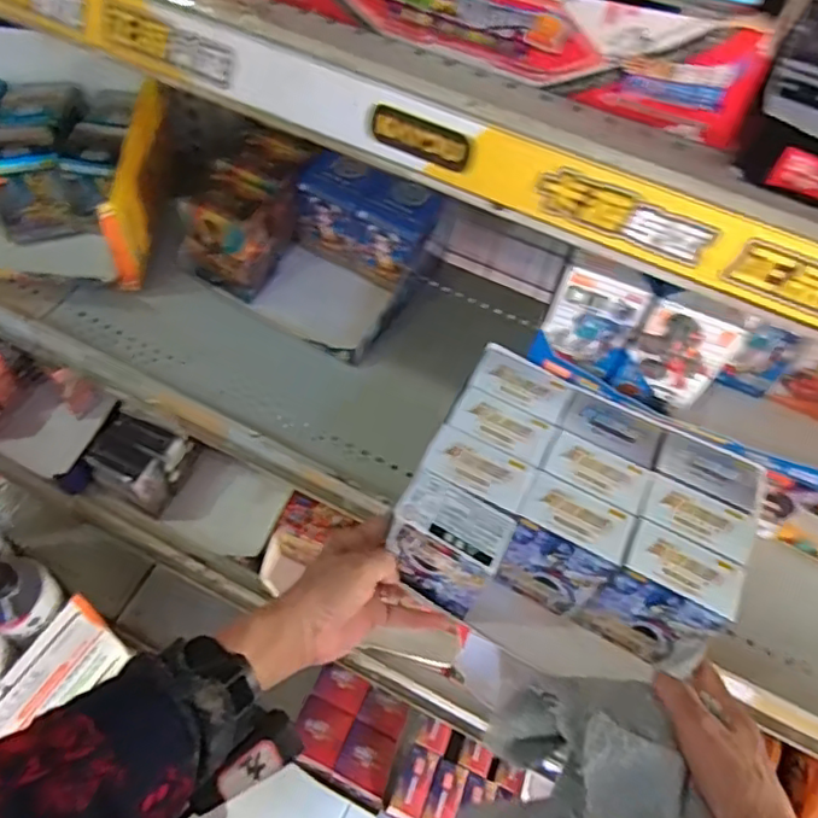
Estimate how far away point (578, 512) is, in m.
0.461
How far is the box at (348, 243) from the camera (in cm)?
68.0
